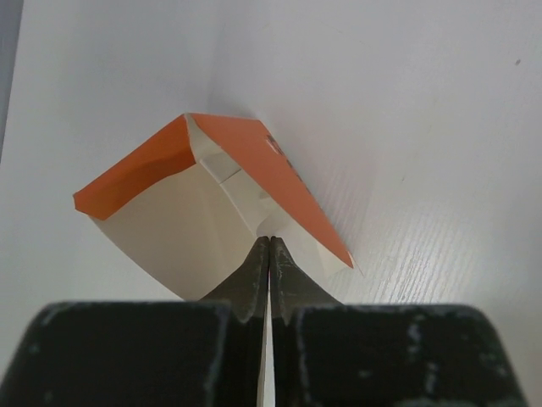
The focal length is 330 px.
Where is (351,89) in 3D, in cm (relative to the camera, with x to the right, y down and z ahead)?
(5.3, -8.0, 22.5)

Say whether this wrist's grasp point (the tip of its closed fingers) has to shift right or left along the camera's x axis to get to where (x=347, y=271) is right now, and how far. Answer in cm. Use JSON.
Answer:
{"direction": "right", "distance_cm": 5.7}

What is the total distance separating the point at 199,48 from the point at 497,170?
223 mm

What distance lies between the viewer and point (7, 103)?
0.249 meters

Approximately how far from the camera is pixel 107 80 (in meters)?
0.239

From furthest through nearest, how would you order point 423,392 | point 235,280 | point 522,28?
point 522,28 → point 235,280 → point 423,392

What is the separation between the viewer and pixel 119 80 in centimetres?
23.8

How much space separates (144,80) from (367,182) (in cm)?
17.6

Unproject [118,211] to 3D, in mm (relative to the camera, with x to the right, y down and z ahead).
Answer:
(-55, 2, 117)

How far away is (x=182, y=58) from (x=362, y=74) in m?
0.126

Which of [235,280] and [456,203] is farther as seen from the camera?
[456,203]

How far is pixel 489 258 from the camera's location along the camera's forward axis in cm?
23.6

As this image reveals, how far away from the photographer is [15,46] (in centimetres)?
24.1

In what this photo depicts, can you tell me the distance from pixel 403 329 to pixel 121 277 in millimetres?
271

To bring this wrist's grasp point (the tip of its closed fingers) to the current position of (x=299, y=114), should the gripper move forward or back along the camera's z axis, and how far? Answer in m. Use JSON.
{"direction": "forward", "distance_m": 0.082}

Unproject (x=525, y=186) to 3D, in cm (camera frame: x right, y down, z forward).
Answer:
(17.3, -1.4, 22.5)

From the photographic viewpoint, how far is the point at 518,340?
0.243 metres

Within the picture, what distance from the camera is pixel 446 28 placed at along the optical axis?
214 millimetres

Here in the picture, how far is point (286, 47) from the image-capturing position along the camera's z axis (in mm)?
225

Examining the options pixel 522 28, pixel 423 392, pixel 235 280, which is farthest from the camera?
pixel 522 28

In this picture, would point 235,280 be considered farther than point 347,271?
No

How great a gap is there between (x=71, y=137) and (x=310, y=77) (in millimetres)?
183

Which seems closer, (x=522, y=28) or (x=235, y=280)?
(x=235, y=280)

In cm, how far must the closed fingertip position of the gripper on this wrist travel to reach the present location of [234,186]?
10.3

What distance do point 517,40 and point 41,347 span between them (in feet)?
0.921

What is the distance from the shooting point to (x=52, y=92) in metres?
0.244

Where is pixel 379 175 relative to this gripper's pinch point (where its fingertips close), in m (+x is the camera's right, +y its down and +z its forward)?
(0.077, -0.040, 0.084)
